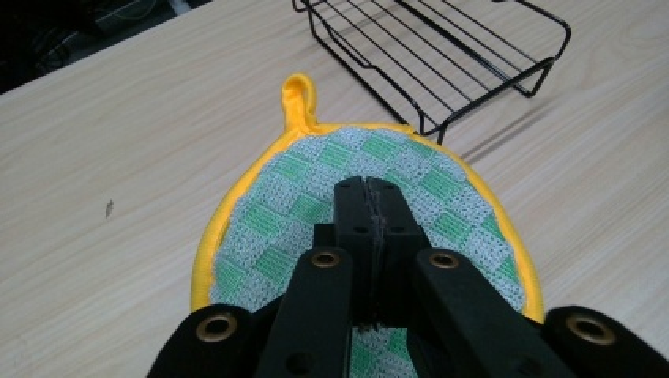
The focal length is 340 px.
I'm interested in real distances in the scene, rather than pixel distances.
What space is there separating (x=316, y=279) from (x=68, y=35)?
1.98 m

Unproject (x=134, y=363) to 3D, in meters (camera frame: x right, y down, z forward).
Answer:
(-0.129, 0.113, 0.220)

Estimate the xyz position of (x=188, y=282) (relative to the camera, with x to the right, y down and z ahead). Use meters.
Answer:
(-0.104, 0.067, 0.243)

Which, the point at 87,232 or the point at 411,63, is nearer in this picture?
the point at 87,232

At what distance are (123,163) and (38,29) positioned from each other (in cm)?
164.6

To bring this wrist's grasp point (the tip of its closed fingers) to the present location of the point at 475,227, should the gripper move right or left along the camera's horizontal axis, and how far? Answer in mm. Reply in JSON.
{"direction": "right", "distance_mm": 44}

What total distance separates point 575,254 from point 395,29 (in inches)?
10.59

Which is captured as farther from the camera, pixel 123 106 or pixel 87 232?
pixel 123 106

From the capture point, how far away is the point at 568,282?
0.22 metres

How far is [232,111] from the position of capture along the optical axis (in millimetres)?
325

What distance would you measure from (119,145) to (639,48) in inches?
19.27

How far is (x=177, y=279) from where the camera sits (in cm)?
24.5

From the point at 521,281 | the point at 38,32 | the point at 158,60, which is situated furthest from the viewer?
the point at 38,32

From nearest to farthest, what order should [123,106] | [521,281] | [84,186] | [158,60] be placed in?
[521,281] < [84,186] < [123,106] < [158,60]

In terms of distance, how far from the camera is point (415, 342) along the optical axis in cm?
7.6

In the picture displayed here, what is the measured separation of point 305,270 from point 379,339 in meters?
0.04

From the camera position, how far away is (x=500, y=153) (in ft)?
0.89

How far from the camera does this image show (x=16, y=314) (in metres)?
0.24

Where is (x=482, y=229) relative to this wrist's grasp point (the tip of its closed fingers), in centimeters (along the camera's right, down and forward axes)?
(4.6, 0.8, 1.5)

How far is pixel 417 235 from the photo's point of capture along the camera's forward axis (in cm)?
8.2

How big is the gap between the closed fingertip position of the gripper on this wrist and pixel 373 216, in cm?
2.1

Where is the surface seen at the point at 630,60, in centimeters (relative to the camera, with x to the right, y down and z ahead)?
(26.7, -11.6, 30.7)

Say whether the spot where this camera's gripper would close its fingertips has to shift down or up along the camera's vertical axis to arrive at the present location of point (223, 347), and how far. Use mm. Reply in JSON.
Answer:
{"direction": "down", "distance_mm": 18}

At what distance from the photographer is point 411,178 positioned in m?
0.15

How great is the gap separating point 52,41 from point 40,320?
1.74 m

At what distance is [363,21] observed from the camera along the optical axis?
0.37m

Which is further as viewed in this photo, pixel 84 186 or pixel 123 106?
pixel 123 106
